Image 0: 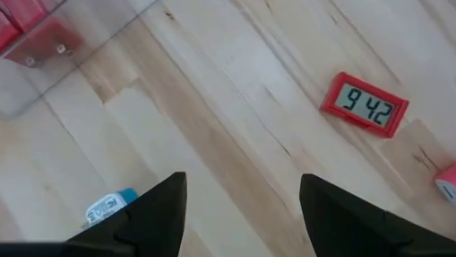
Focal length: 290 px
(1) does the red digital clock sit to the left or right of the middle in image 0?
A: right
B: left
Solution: A: right
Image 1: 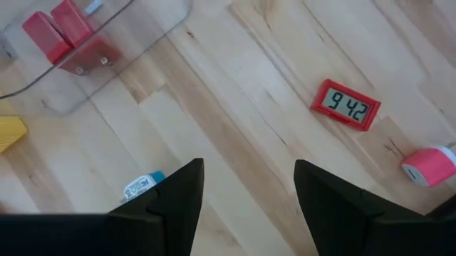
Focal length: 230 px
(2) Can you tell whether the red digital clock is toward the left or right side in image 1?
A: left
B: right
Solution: B: right
